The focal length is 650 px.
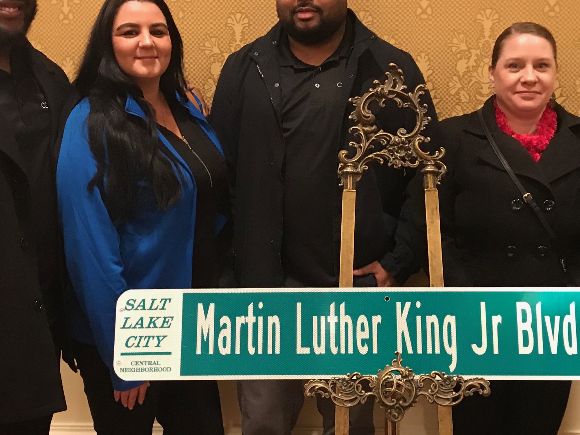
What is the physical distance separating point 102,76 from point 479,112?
3.59 ft

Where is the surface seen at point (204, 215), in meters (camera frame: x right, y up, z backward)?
(-0.24, 0.00, -1.87)

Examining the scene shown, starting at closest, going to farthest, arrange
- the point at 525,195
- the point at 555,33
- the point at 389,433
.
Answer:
the point at 389,433
the point at 525,195
the point at 555,33

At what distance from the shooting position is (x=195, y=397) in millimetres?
1965

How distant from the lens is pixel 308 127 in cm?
193

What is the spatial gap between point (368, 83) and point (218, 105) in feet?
1.57

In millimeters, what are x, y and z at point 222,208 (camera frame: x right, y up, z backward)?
(-209, 28, -2046)

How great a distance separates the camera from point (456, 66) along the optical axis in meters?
2.26

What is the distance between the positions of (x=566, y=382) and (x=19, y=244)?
5.33ft

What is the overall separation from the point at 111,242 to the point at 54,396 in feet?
1.43

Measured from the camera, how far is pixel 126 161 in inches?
66.5

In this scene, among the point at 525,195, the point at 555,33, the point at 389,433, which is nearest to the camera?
the point at 389,433

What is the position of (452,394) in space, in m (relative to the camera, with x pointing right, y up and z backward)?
(0.34, -0.37, -1.33)

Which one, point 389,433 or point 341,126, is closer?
point 389,433

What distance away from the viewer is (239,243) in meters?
1.98

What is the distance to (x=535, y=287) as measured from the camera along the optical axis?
1.30m

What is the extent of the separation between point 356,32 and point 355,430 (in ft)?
4.17

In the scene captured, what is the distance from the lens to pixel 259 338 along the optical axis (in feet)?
4.47

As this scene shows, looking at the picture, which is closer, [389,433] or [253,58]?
[389,433]

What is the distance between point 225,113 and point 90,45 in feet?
1.43

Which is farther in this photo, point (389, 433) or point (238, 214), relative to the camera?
point (238, 214)

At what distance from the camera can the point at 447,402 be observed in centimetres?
133

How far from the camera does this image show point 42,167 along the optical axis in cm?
170
